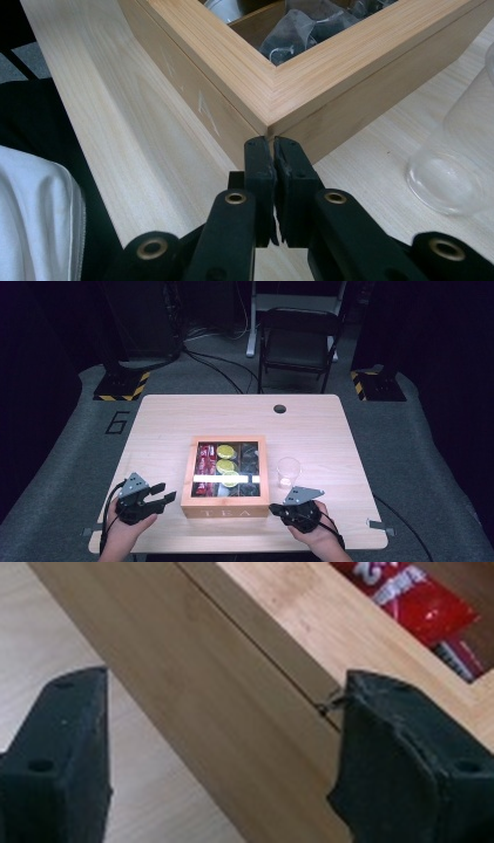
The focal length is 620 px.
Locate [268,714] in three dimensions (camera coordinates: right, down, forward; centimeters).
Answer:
(0.5, 0.3, 15.4)

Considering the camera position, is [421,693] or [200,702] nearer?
[421,693]

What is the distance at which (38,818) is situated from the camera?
0.239 ft

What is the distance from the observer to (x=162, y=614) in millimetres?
174

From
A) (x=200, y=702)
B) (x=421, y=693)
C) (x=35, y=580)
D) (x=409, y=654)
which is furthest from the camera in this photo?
(x=35, y=580)

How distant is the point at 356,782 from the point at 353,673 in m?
0.018

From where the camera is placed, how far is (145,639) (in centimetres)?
18.9

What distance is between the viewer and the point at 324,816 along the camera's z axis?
0.507 feet

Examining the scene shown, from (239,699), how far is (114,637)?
68 millimetres

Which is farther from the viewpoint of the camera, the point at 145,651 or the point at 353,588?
the point at 145,651

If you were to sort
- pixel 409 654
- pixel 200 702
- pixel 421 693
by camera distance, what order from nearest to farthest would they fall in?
pixel 421 693 < pixel 409 654 < pixel 200 702

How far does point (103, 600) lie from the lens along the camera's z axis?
202mm

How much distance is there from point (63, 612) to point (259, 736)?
11.6 cm

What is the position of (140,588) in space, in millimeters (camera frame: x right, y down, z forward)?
(-31, -33, 178)

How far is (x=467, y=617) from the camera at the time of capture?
0.166 metres

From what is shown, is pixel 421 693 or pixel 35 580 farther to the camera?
pixel 35 580

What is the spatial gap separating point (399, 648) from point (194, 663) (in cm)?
5.9

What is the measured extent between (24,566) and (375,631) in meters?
0.168

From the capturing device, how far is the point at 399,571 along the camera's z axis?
0.539 feet

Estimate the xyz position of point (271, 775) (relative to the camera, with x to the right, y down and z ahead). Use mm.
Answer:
(6, 20, 167)

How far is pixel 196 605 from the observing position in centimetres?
15.8

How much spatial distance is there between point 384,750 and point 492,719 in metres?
0.052

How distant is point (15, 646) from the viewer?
223mm
